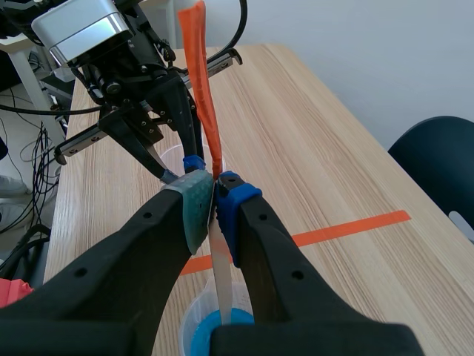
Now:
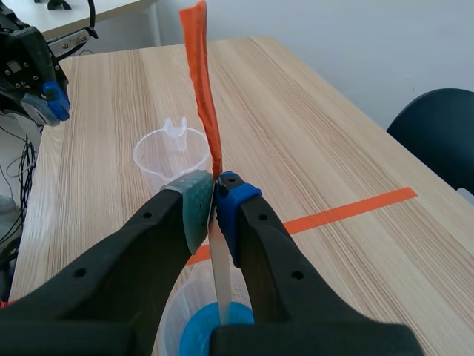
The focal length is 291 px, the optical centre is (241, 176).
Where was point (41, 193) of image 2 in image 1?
[67, 193]
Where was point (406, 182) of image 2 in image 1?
[401, 205]
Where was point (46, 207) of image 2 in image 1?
[71, 207]
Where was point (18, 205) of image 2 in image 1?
[29, 189]
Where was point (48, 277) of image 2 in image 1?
hidden
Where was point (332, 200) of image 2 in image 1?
[332, 218]
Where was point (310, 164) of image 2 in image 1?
[314, 181]
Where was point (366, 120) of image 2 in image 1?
[371, 140]
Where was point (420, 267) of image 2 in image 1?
[406, 286]
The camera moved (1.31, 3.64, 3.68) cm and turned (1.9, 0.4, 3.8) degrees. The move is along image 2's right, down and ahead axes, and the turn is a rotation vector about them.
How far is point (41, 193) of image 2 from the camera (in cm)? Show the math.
In image 1: (67, 193)
Lens distortion: small
With the camera's turn undone = (67, 193) rotated by (-1.9, -0.4, -3.8) degrees = (66, 214)
Parallax in x = 66 - 41 = 25 px
Pixels from centre = 66 - 241 = -175 px
Depth = (focal length * move right - pixels from centre * move ahead) / parallax = (291 * 1.31 - (-175) * 3.68) / 25 = (381.21 - (-644)) / 25 = 1025.21 / 25 = 41.0 cm
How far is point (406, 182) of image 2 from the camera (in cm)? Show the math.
In image 1: (401, 205)
Lens distortion: small
With the camera's turn undone = (401, 205) rotated by (-1.9, -0.4, -3.8) degrees = (401, 204)
Parallax in y = 204 - 182 = 22 px
Pixels from centre = 204 - 176 = 28 px
Depth = (focal length * move down - pixels from centre * move ahead) / parallax = (291 * 3.64 - 28 * 3.68) / 22 = (1059.24 - 103.04) / 22 = 956.2 / 22 = 43.5 cm
